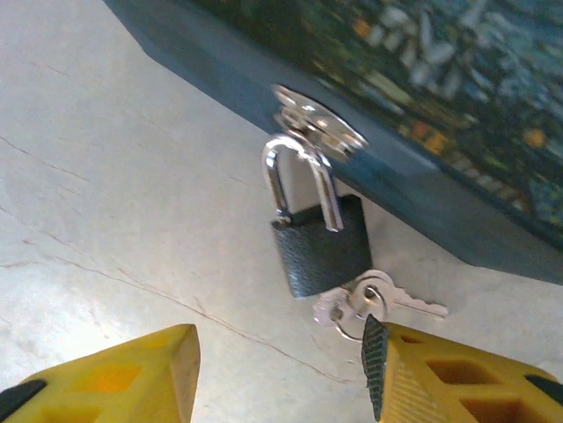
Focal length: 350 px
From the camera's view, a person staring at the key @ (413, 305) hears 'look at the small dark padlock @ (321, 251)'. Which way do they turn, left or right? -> left
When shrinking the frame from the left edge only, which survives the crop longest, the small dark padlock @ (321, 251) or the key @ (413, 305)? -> the key
